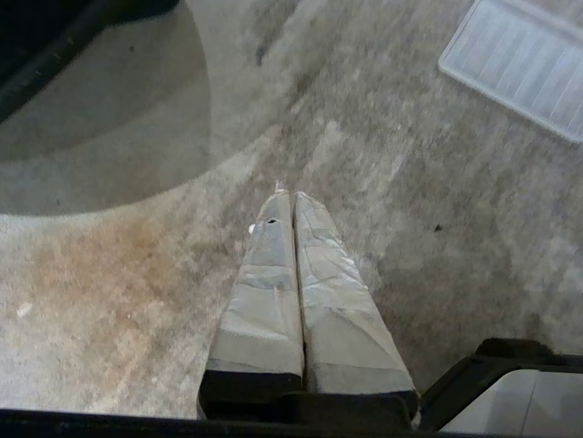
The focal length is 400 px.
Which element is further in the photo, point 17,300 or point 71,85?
point 71,85

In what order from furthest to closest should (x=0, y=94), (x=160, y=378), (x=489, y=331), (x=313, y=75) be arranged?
(x=313, y=75) → (x=489, y=331) → (x=160, y=378) → (x=0, y=94)

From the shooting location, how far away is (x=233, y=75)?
684 mm

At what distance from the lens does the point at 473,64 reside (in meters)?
0.710

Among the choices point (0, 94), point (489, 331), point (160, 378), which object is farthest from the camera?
point (489, 331)

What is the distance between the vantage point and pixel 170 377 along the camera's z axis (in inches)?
23.29

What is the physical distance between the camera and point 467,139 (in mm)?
686

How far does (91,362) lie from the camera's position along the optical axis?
1.928ft

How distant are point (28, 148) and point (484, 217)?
2.544ft

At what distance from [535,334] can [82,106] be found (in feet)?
2.726

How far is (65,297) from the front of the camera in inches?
23.69

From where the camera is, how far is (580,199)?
0.680 metres

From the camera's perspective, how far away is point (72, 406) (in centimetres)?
57.6

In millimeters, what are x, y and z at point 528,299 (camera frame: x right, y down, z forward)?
(366, 126, 647)

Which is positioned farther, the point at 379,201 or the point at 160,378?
the point at 379,201

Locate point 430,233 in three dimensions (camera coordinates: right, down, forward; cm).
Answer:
(22.0, 2.4, 65.6)

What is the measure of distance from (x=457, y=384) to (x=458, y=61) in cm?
54.0

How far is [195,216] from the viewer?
2.090 ft

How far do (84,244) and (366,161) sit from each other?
48.7cm

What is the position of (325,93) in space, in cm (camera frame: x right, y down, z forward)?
(5.6, -21.4, 68.7)

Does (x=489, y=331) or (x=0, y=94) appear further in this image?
(x=489, y=331)

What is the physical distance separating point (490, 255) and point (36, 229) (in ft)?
2.440

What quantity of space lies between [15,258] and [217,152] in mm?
379
